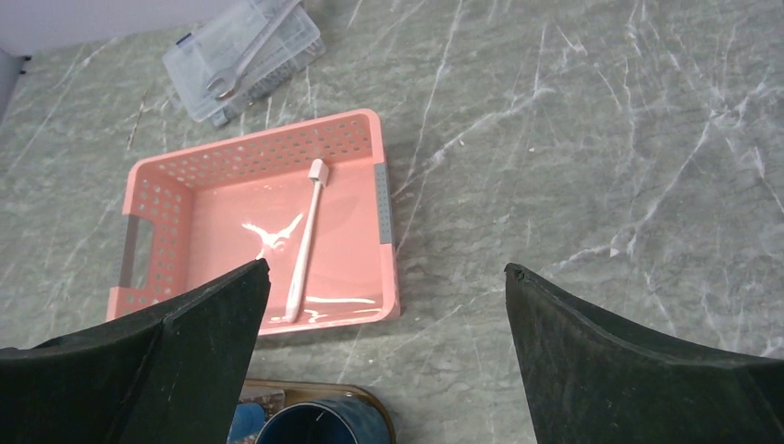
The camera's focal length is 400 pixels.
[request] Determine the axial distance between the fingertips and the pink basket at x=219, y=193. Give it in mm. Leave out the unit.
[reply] 274
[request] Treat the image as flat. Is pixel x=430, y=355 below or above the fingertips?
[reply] below
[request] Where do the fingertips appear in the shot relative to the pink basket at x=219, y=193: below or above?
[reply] below
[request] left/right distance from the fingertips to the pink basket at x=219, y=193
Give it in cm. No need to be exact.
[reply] left 23
